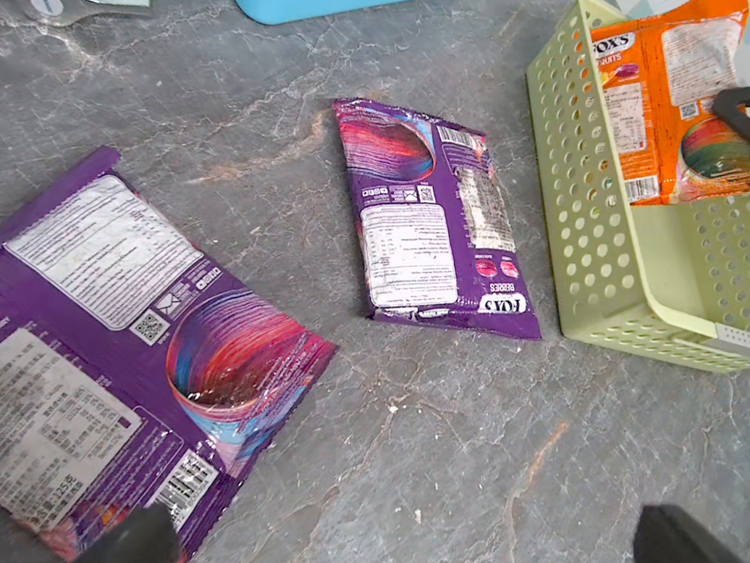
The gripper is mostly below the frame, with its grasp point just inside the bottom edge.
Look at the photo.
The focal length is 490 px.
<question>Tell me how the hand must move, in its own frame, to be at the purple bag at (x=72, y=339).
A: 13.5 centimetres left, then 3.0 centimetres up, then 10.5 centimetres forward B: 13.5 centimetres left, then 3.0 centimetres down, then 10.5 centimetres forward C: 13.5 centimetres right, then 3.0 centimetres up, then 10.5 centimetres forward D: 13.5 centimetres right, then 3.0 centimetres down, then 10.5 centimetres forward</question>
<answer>B</answer>
